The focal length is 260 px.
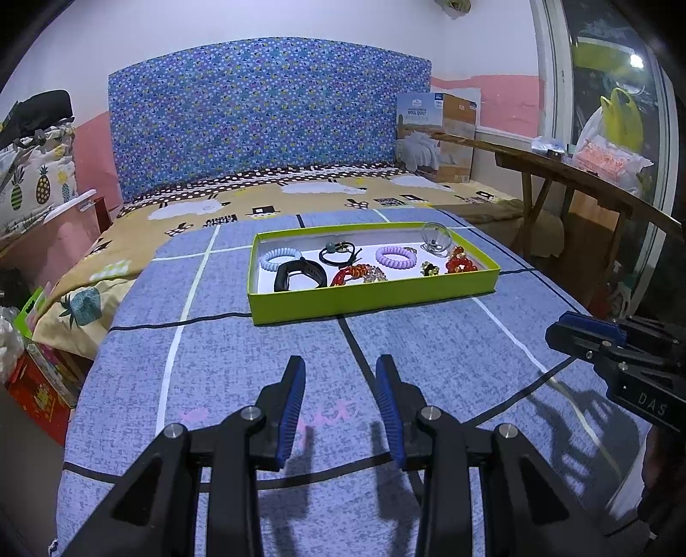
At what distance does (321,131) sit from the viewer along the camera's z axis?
4.239 ft

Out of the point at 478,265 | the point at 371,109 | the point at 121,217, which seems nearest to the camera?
the point at 478,265

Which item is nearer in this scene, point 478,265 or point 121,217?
point 478,265

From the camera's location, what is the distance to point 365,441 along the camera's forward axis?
0.143 meters

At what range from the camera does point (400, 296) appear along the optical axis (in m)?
0.252

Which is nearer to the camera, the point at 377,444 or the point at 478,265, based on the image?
the point at 377,444

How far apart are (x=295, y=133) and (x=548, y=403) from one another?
1.529 m

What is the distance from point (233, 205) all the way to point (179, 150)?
69.0 cm

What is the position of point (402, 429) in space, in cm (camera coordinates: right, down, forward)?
(2.0, 4.2, 7.2)

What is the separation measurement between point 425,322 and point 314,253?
0.182 meters

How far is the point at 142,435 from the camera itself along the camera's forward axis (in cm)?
12.6

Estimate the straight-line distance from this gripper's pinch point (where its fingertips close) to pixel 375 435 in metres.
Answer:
0.060

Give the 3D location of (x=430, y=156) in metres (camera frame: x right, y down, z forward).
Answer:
(0.495, -0.747, 1.228)

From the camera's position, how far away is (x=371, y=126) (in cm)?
135.8

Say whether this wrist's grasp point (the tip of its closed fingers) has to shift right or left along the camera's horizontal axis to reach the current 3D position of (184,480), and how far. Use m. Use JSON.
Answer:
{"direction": "left", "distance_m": 0.043}

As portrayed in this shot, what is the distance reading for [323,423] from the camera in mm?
155

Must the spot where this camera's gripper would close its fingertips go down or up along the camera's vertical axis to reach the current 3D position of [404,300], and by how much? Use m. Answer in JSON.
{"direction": "up", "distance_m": 0.029}

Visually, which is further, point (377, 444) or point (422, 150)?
point (422, 150)

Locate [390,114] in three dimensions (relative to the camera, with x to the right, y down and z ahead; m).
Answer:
(0.318, -1.123, 1.342)

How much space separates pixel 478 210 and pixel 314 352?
835mm

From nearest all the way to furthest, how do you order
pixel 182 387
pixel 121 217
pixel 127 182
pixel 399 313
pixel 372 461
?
1. pixel 372 461
2. pixel 182 387
3. pixel 399 313
4. pixel 121 217
5. pixel 127 182

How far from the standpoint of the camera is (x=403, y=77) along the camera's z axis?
47.81 inches

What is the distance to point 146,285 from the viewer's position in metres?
0.282

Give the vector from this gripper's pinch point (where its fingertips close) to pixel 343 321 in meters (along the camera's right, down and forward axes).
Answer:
(0.004, -0.009, 0.111)

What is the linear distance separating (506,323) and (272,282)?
263 mm

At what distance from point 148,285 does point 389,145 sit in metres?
1.614

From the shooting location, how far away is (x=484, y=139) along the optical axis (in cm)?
117.7
